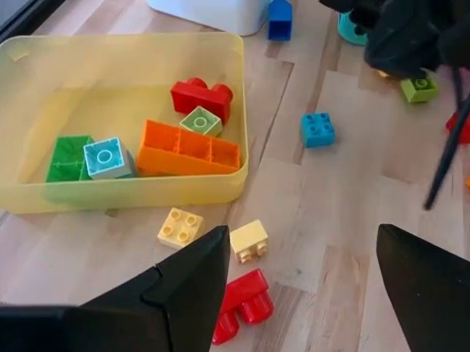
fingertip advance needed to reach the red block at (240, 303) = 11.2 cm
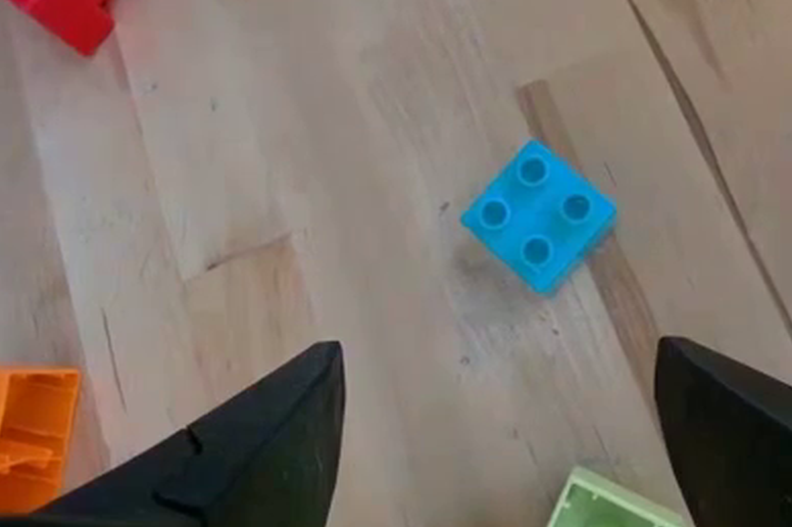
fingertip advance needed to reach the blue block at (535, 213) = 8.2 cm
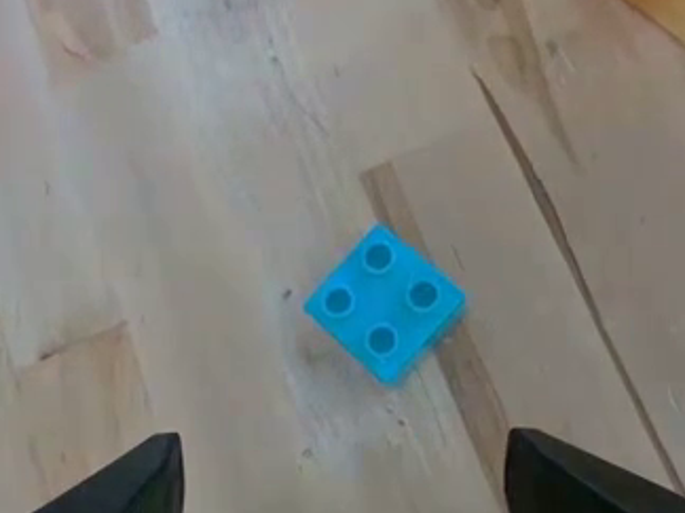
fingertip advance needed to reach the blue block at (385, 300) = 8.2 cm
